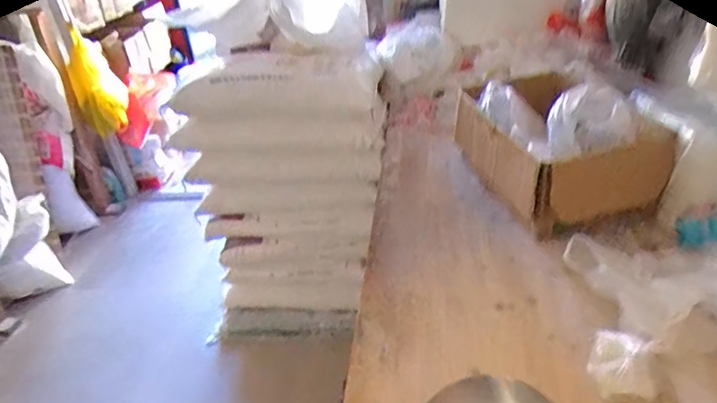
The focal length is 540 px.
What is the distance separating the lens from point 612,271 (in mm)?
1043

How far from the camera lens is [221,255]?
226.4 centimetres

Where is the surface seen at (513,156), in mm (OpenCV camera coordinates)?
(371, -109, 1284)

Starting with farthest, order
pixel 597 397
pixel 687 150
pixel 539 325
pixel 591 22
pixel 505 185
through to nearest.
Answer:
pixel 591 22, pixel 505 185, pixel 687 150, pixel 539 325, pixel 597 397

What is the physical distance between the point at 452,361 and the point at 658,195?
65.7 cm

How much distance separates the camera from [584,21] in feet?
6.084

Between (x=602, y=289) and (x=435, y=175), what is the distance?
0.704 metres

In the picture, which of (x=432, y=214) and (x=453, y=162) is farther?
(x=453, y=162)

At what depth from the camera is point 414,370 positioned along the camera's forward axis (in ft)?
3.359

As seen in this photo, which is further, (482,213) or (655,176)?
(482,213)

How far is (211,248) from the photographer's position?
227.8 cm

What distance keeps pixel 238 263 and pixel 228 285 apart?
4.63 inches

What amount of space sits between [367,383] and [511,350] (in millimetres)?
280

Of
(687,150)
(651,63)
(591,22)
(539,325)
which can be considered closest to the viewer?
(539,325)

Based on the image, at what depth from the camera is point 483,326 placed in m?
1.083

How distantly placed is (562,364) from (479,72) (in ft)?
4.370

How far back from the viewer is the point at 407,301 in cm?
117.0

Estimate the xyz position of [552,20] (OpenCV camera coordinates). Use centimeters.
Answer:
(76.4, -71.4, 210.6)

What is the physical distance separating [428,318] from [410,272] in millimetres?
152

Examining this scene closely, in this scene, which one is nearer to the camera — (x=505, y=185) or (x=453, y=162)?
(x=505, y=185)

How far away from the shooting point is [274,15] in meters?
1.867

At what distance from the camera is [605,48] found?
182.5 centimetres

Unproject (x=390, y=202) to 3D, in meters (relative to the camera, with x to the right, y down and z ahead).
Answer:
(0.092, 0.004, 1.552)
